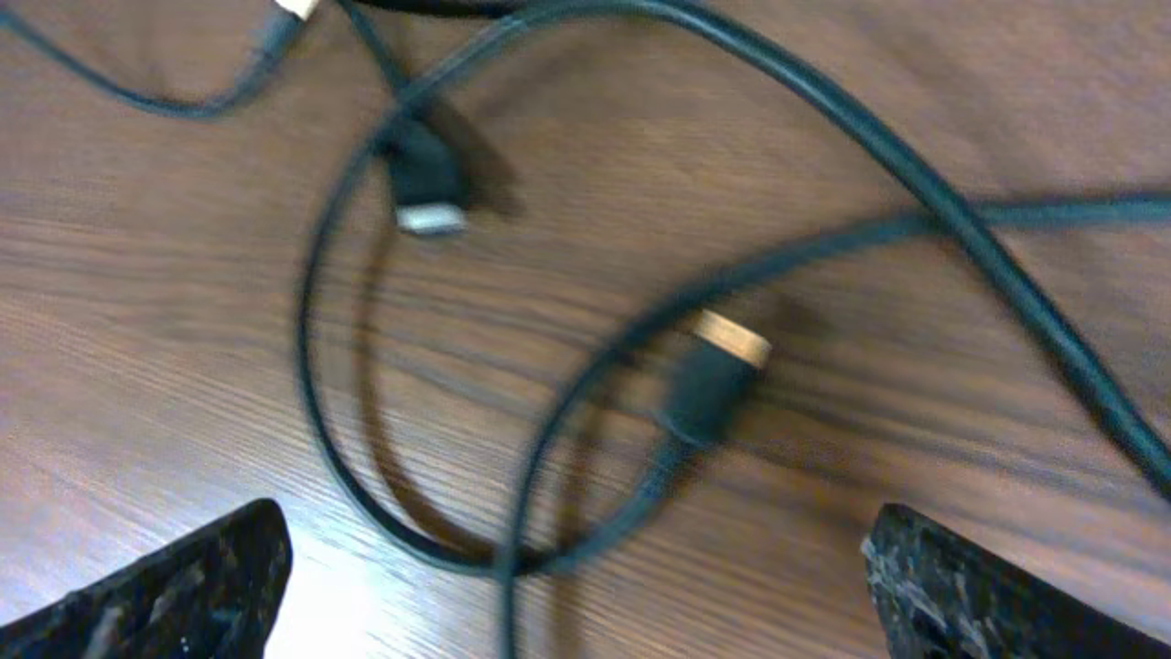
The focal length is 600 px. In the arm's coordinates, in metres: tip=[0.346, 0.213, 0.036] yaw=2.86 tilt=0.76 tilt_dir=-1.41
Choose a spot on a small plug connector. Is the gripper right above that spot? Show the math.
Small plug connector: at (721, 367)
Spot straight below the gripper: (655, 523)
Offset right in the picture ≈ 0.018 m
Offset up in the picture ≈ 0.033 m
Picture right, in the arm's axes = (cos(yaw), sin(yaw)) = (cos(2.86), sin(2.86)) = (-0.961, 0.278)
Picture up, in the arm's axes = (-sin(yaw), cos(yaw)) = (-0.278, -0.961)
Move = offset right × picture right + offset up × picture up = 0.018 × (-0.961, 0.278) + 0.033 × (-0.278, -0.961) = (-0.026, -0.027) m
New position = tip + move = (0.346, 0.213) + (-0.026, -0.027) = (0.320, 0.186) m
Distance to move = √((-0.026)² + (-0.027)²) = 0.037 m
Lined up (within 0.02 m)? 0.037 ≥ 0.02, so no
